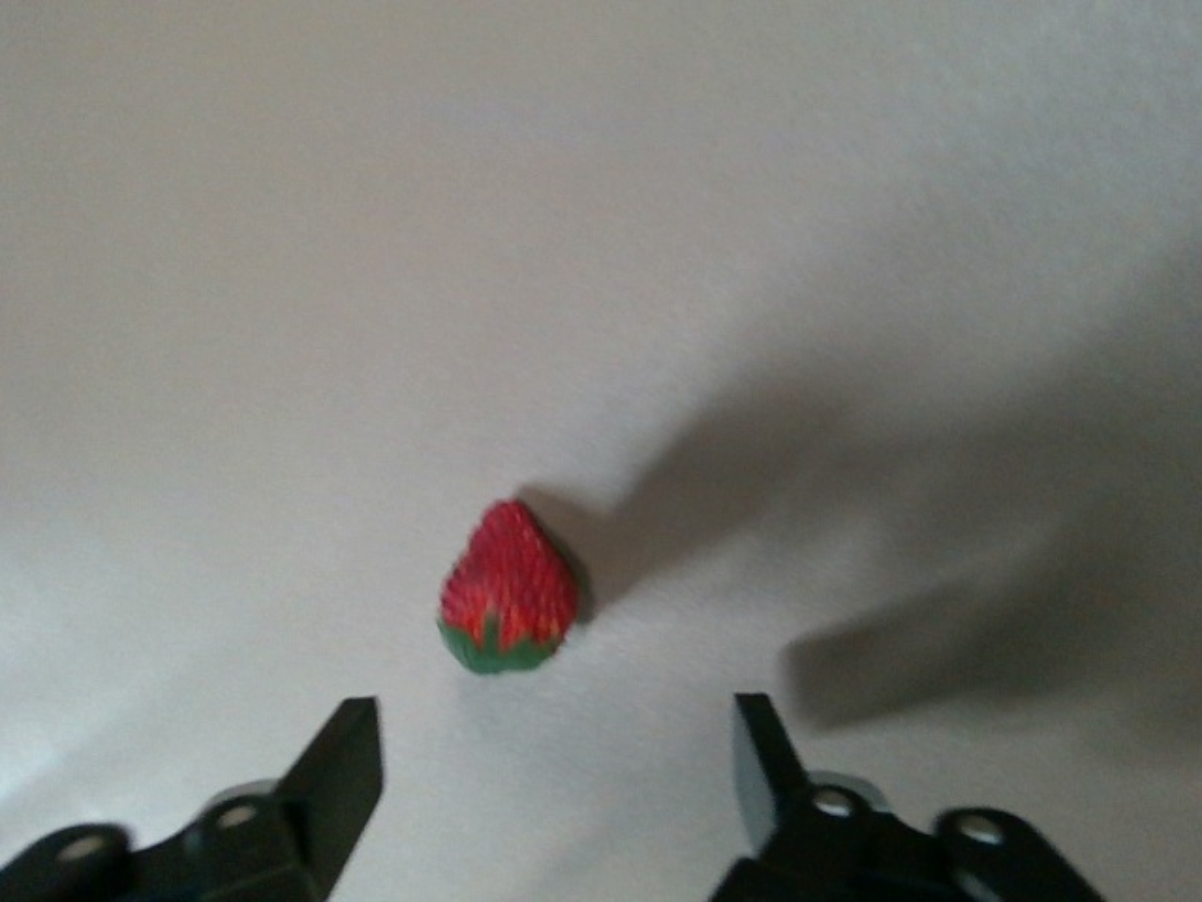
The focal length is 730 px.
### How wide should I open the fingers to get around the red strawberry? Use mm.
29 mm

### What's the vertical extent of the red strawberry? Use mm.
24 mm

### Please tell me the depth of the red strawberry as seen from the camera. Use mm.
163 mm

